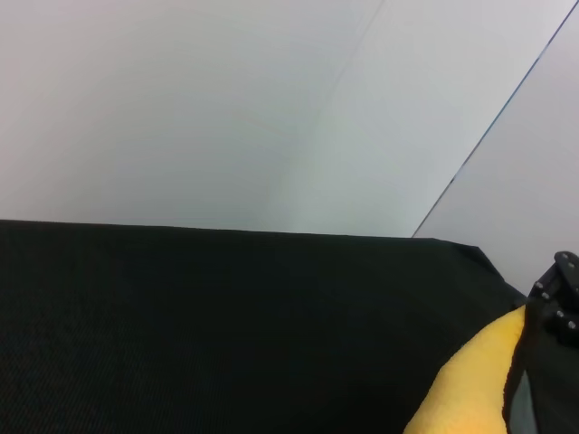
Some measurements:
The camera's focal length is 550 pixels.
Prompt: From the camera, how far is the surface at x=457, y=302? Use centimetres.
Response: Looks like 67.4 cm.

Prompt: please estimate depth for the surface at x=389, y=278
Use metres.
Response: It's roughly 0.633 m from the lens.

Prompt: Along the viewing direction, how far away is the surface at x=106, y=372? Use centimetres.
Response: Approximately 34.4 cm.

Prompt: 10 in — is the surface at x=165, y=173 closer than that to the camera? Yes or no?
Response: No

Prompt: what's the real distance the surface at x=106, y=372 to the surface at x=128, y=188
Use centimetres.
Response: That's roughly 23.0 cm.

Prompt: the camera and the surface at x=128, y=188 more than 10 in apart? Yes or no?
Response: Yes

